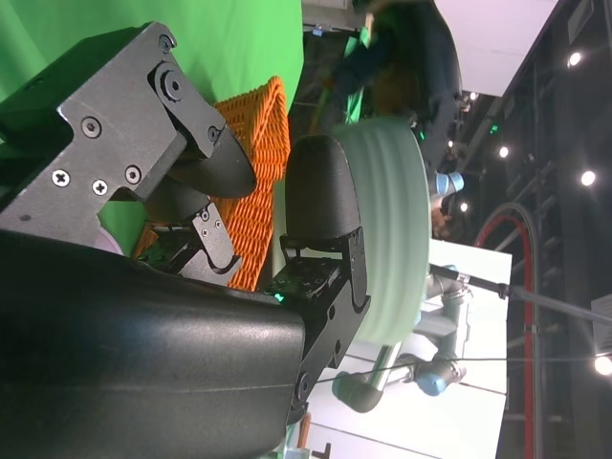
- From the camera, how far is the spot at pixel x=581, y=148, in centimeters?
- Roughly 352.7 centimeters from the viewpoint.
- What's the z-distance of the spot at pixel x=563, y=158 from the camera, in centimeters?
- Its depth is about 379.3 centimeters.
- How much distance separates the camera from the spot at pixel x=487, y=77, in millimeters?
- Approximately 2597 millimeters.
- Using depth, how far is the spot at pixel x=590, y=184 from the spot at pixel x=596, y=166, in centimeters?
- My estimate is 15.6 centimeters.
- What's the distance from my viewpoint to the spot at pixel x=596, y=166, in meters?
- Its depth is about 3.276 meters.
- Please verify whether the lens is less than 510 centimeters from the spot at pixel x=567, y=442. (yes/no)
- Yes.
